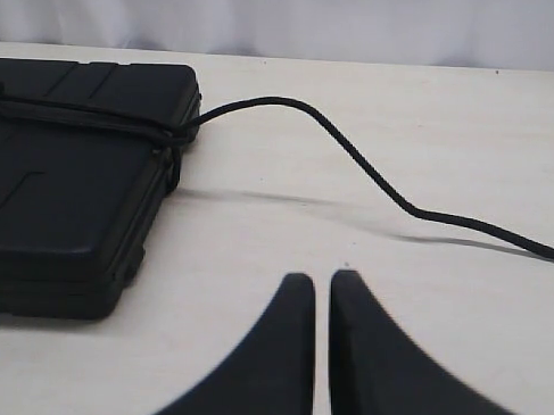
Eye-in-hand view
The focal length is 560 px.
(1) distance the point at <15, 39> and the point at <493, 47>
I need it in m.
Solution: 0.604
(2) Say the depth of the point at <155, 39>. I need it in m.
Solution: 0.715
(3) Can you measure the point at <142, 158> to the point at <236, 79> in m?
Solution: 0.279
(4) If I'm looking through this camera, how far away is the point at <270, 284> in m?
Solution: 0.375
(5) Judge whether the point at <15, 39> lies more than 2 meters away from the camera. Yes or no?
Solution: No.
